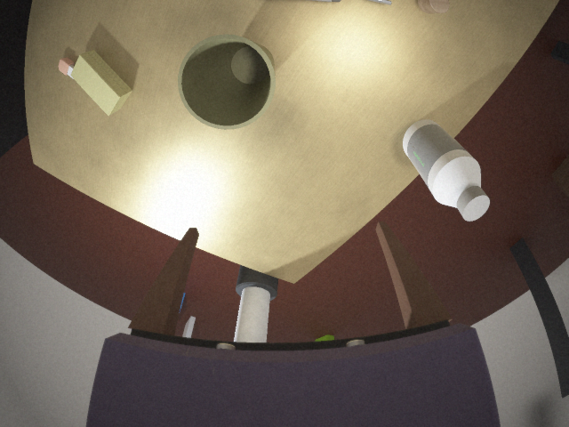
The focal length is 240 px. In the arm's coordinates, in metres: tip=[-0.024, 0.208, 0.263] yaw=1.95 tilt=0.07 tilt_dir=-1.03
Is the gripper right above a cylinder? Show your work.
Cylinder: at (434, 6)
Where the gripper would land: (294, 109)
Offset right in the image ≈ 0.129 m
Offset up in the image ≈ 0.129 m
Image right, in the arm's axes = (cos(yaw), sin(yaw)) = (cos(1.95), sin(1.95)) = (-0.370, 0.929)
Image up, in the arm's axes = (-sin(yaw), cos(yaw)) = (-0.929, -0.370)
Move = offset right * image right + offset up * image up = 0.129 * (-0.370, 0.929) + 0.129 * (-0.929, -0.370) = (-0.168, 0.072) m
Target = tip + move = (-0.024, 0.208) + (-0.168, 0.072) = (-0.192, 0.280) m
Length of the move = sqrt((-0.168)^2 + 0.072^2) = 0.183 m
Lined up (within 0.02 m)? 0.183 >= 0.02, so no
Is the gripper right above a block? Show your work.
Block: at (100, 82)
Where the gripper would land: (294, 109)
Offset right in the image ≈ -0.219 m
Offset up in the image ≈ 0.072 m
Image right, in the arm's axes = (cos(yaw), sin(yaw)) = (cos(1.95), sin(1.95)) = (-0.370, 0.929)
Image up, in the arm's axes = (-sin(yaw), cos(yaw)) = (-0.929, -0.370)
Move = offset right * image right + offset up * image up = -0.219 * (-0.370, 0.929) + 0.072 * (-0.929, -0.370) = (0.014, -0.230) m
Target = tip + move = (-0.024, 0.208) + (0.014, -0.230) = (-0.010, -0.022) m
Length of the move = sqrt(0.014^2 + (-0.230)^2) = 0.230 m
Lined up (within 0.02 m)? 0.230 >= 0.02, so no
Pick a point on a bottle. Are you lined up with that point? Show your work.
Bottle: at (446, 168)
Where the gripper would land: (294, 109)
Offset right in the image ≈ 0.137 m
Offset up in the image ≈ -0.012 m
Image right, in the arm's axes = (cos(yaw), sin(yaw)) = (cos(1.95), sin(1.95)) = (-0.370, 0.929)
Image up, in the arm's axes = (-sin(yaw), cos(yaw)) = (-0.929, -0.370)
Move = offset right * image right + offset up * image up = 0.137 * (-0.370, 0.929) + (-0.012) * (-0.929, -0.370) = (-0.040, 0.132) m
Target = tip + move = (-0.024, 0.208) + (-0.040, 0.132) = (-0.064, 0.340) m
Length of the move = sqrt((-0.040)^2 + 0.132^2) = 0.138 m
Lined up (within 0.02 m)? 0.138 >= 0.02, so no
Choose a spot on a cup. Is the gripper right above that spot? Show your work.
Cup: at (227, 81)
Where the gripper would land: (294, 109)
Offset right in the image ≈ -0.064 m
Offset up in the image ≈ 0.040 m
Image right, in the arm's axes = (cos(yaw), sin(yaw)) = (cos(1.95), sin(1.95)) = (-0.370, 0.929)
Image up, in the arm's axes = (-sin(yaw), cos(yaw)) = (-0.929, -0.370)
Move = offset right * image right + offset up * image up = -0.064 * (-0.370, 0.929) + 0.040 * (-0.929, -0.370) = (-0.013, -0.074) m
Target = tip + move = (-0.024, 0.208) + (-0.013, -0.074) = (-0.037, 0.134) m
Length of the move = sqrt((-0.013)^2 + (-0.074)^2) = 0.075 m
Lined up (within 0.02 m)? 0.075 >= 0.02, so no
